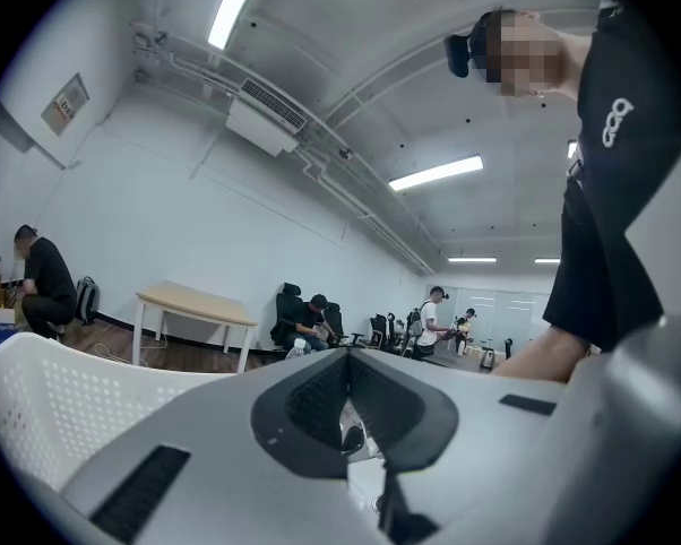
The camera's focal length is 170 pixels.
[request] Using depth, how far is pixel [210, 191] from pixel [278, 137]? Answer in centimeters. Answer in JSON.
[reply] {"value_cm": 113}
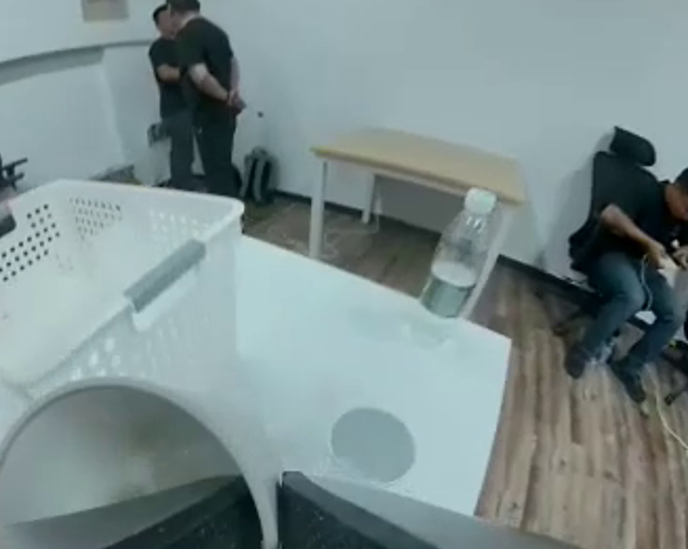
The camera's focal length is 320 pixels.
[request] Using depth, how far is pixel [17, 104] from pixel [156, 362]? Answer in centimeters. Answer in JSON.
[reply] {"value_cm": 281}
